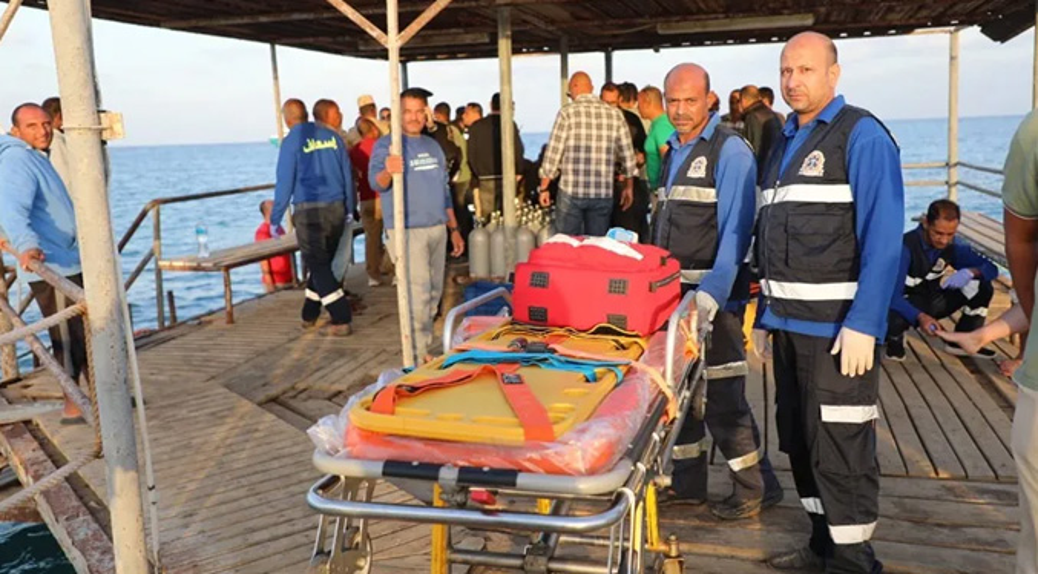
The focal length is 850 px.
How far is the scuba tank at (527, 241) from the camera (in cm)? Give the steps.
Edges: (524, 225), (524, 261)
Actual size ~ 39.0 cm
Size in pixels = 261 - 225 = 36 px
Distance = focal length * actual size / size in pixels = 850 * 39.0 / 36 = 920.8 cm
